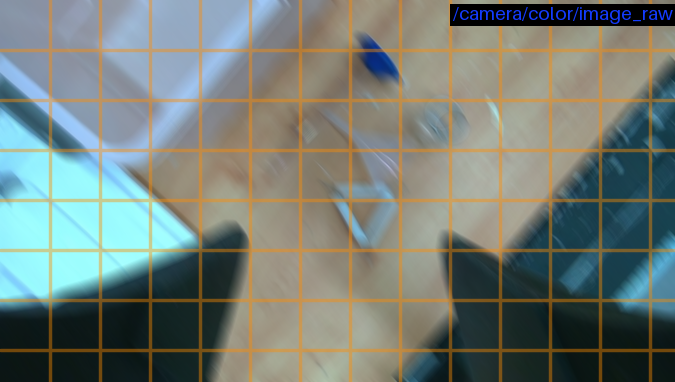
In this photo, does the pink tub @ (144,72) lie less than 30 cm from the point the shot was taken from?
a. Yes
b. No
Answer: b
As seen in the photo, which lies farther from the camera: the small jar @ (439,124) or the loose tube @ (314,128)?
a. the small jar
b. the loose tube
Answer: b
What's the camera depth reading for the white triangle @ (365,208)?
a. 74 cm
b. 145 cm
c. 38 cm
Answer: c
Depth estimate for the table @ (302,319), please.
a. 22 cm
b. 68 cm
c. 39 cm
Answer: c
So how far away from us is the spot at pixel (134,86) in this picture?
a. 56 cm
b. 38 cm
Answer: b
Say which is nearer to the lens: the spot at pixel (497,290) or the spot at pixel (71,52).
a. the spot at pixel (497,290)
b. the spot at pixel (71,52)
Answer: a
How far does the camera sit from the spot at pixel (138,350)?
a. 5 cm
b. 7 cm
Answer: b
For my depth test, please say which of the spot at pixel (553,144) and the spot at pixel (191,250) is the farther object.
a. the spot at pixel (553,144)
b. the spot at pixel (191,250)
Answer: a
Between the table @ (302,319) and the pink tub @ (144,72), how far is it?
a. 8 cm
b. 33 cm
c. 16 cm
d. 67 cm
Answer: b
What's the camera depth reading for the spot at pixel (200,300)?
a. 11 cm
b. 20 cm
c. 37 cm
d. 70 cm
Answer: a
